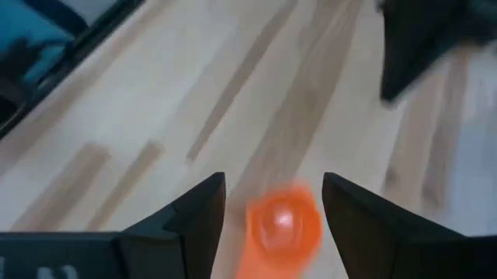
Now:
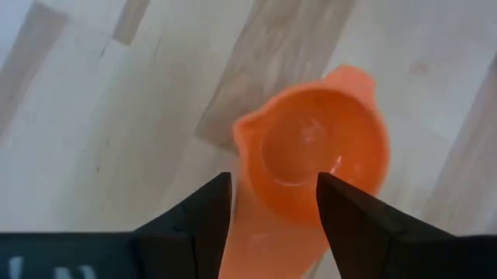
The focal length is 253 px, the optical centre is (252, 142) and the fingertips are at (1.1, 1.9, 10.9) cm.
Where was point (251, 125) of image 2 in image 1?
[255, 212]
